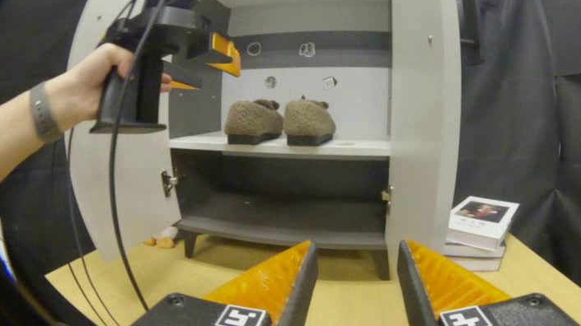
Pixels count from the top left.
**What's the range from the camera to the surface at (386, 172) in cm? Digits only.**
66.4

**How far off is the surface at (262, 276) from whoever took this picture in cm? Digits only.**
11.4

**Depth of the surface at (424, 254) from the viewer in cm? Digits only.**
11.5

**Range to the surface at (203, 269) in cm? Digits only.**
54.1

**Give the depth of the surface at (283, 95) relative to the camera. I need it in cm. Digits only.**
72.1

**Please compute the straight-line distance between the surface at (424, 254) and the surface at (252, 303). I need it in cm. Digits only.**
8.8

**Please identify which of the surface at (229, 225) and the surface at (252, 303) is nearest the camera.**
surface at (252, 303)

